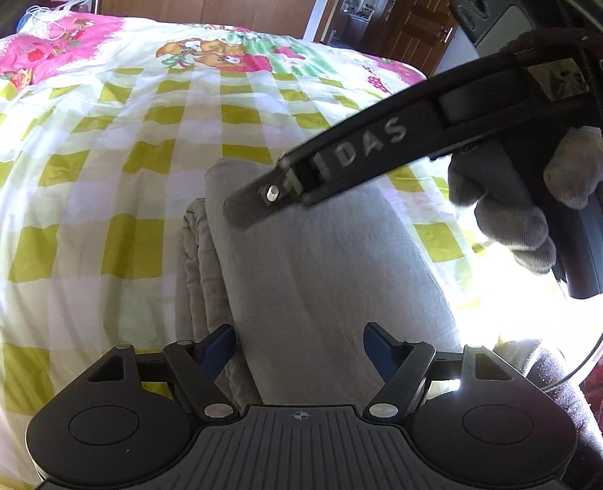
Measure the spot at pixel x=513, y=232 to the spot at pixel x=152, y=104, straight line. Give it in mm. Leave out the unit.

441

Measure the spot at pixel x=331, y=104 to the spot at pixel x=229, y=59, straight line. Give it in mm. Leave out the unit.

321

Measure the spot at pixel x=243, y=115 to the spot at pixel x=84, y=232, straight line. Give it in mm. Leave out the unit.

266

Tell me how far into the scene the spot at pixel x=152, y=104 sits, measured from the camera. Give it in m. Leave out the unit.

0.324

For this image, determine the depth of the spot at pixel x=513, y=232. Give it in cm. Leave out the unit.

10.3

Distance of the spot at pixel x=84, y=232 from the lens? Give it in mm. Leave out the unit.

185

